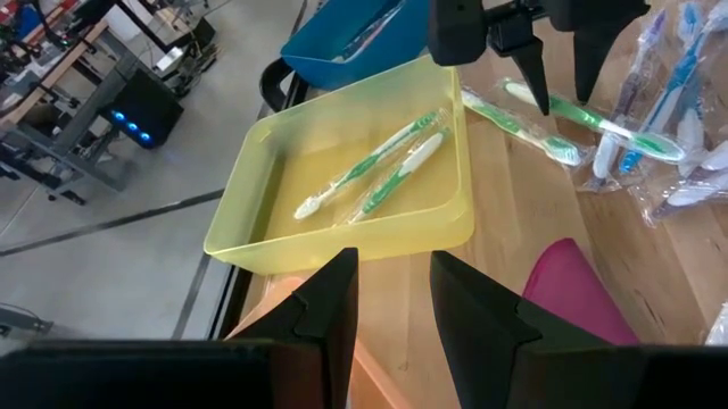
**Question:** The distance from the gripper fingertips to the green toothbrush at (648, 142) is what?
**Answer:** 0.236m

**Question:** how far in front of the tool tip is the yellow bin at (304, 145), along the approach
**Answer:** 0.373m

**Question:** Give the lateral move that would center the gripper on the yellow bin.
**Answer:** 0.091m left

